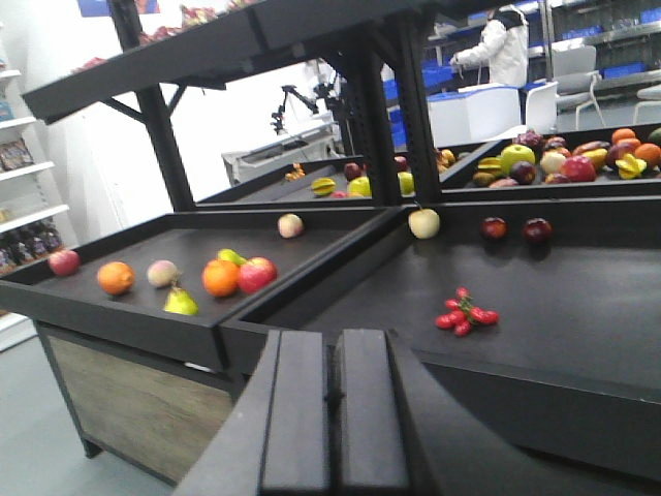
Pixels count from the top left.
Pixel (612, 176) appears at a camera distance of 148.9 cm.
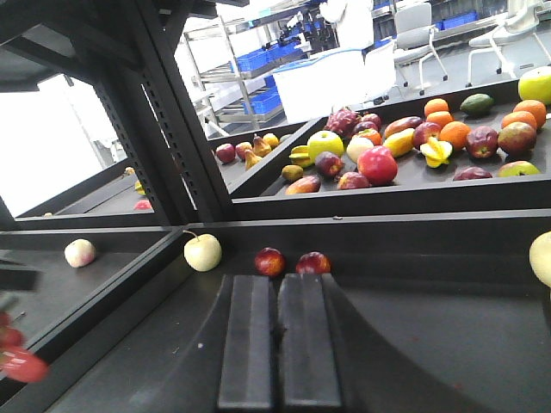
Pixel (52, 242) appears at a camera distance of 141.6 cm.
